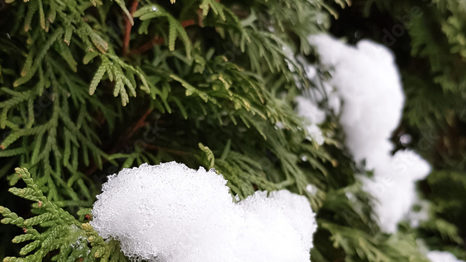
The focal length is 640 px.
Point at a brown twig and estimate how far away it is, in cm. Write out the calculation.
Position in the image: (129, 27)
Edge pixels: (123, 55), (135, 0)
Size in the image = sqrt((135 - 123)^2 + (55 - 0)^2) = 56 px
Physical size ≈ 1.7 cm
Distance = focal length * physical size / size in the image = 640 * 1.7 / 56 = 19.4 cm
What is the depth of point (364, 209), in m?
0.259
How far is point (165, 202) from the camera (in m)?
0.155
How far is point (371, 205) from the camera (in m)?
0.263
